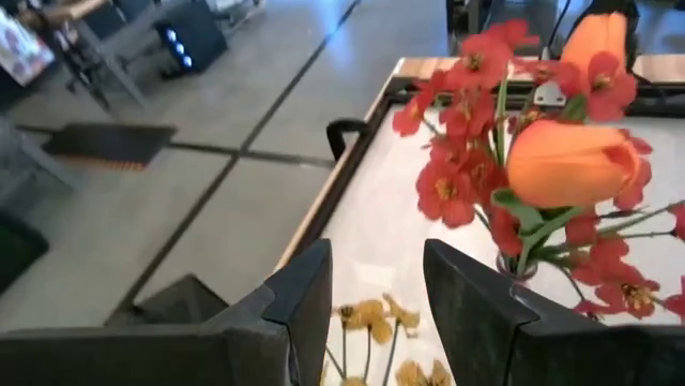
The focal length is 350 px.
How far does the hand have to reach forward to get level with the green leaf at [574, 112]? Answer in cm. Just the number.
Answer: 9.6
How would the gripper need to translate, in its own coordinates, for its tips to touch the orange tulip at [572, 161]? Answer in cm.
Answer: right 7.7, up 2.3, forward 3.2
how far forward must the claw go to be level with the green stem at [393, 344]
Answer in cm. Just the number.
Answer: 24.6
If you want to line up with the green stem at [393, 344], is it a left or a right move?
Answer: right
Before approaching the green leaf at [574, 112], how far must I move horizontally and vertically to be lined up? Answer in cm.
Answer: right 11.5, up 3.5
